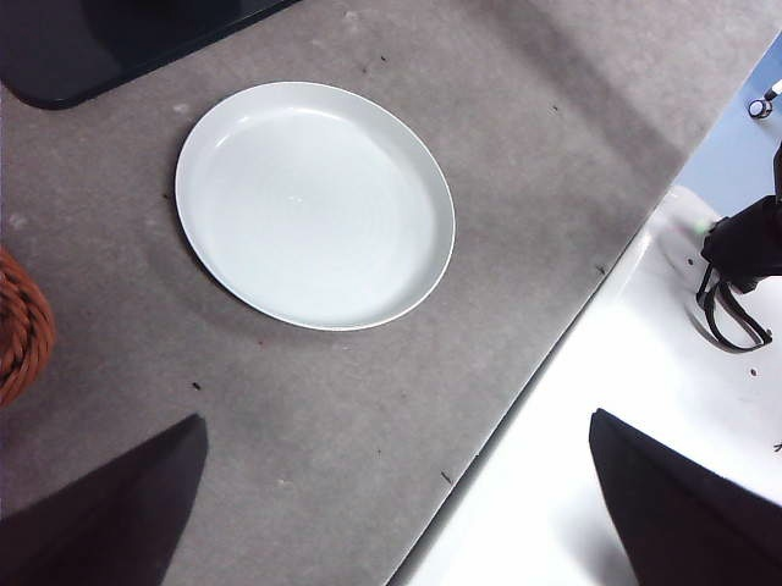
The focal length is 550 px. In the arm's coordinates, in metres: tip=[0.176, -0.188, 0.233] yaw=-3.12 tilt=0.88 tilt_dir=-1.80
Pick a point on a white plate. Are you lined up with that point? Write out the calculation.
White plate: pixel (315, 206)
Spot straight below the gripper: (288, 522)
Gap right in the picture ≈ -0.002 m
Gap up in the picture ≈ 0.200 m
Picture right, in the arm's axes = (cos(yaw), sin(yaw)) = (cos(-3.12), sin(-3.12)) = (-1.000, -0.022)
Picture up, in the arm's axes = (-sin(yaw), cos(yaw)) = (0.022, -1.000)
Move = gap right × picture right + gap up × picture up = -0.002 × (-1.000, -0.022) + 0.200 × (0.022, -1.000) = (0.006, -0.200) m
Target = tip + move = (0.176, -0.188) + (0.006, -0.200) = (0.182, -0.388) m
Distance to move = √(0.006² + (-0.200)²) = 0.200 m
Lined up (within 0.02 m)? 0.200 ≥ 0.02, so no
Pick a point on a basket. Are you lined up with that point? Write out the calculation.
Basket: pixel (26, 311)
Spot straight below the gripper: (288, 522)
Gap right in the picture ≈ -0.127 m
Gap up in the picture ≈ 0.074 m
Picture right, in the arm's axes = (cos(yaw), sin(yaw)) = (cos(-3.12), sin(-3.12)) = (-1.000, -0.022)
Picture up, in the arm's axes = (-sin(yaw), cos(yaw)) = (0.022, -1.000)
Move = gap right × picture right + gap up × picture up = -0.127 × (-1.000, -0.022) + 0.074 × (0.022, -1.000) = (0.129, -0.071) m
Target = tip + move = (0.176, -0.188) + (0.129, -0.071) = (0.305, -0.259) m
Distance to move = √(0.129² + (-0.071)²) = 0.147 m
Lined up (within 0.02 m)? 0.147 ≥ 0.02, so no
